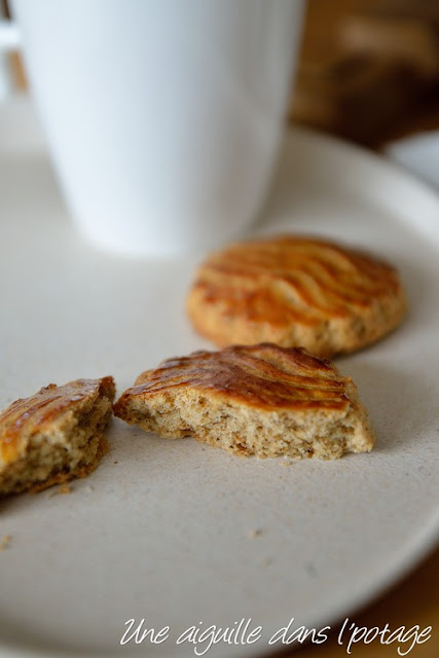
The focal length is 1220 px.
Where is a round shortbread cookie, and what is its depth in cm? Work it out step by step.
Position in the image: (252, 403)
Edges: (126, 391), (365, 413)
Size in pixels = sqrt((365 - 126)**2 + (413 - 391)**2) = 240 px
Physical size ~ 5.6 cm
Distance from the camera = focal length * physical size / size in pixels = 1220 * 5.6 / 240 = 28.5 cm
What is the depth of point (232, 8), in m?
0.35
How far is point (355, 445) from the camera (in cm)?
28.2
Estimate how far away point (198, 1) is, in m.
0.34
